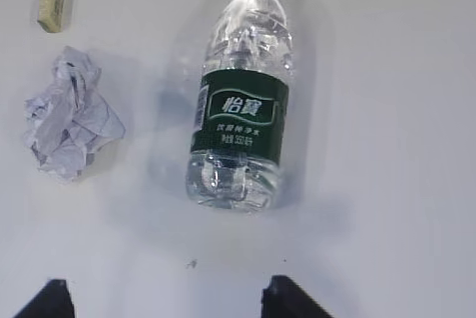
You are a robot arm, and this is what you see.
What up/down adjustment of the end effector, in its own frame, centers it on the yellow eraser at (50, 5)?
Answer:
43 mm up
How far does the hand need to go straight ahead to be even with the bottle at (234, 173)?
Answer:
179 mm
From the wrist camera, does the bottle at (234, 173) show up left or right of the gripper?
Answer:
Right
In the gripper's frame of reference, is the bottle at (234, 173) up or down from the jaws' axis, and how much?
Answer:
43 mm down
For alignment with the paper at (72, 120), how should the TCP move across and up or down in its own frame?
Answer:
62 mm left, 29 mm down
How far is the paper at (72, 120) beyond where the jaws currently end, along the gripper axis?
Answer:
248 mm
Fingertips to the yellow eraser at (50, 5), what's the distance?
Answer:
349 mm
